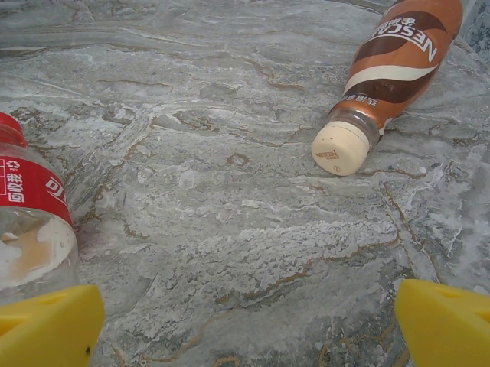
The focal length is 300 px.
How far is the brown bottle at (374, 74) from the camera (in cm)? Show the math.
True size: about 4.8 cm
Edges: (352, 62), (415, 98)
Size in pixels = sqrt((415 - 352)^2 + (98 - 62)^2) = 73 px
Depth = focal length * true size / size in pixels = 300 * 4.8 / 73 = 19.7 cm
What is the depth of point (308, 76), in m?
0.263
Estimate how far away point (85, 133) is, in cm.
22.0
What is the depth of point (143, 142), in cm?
21.4
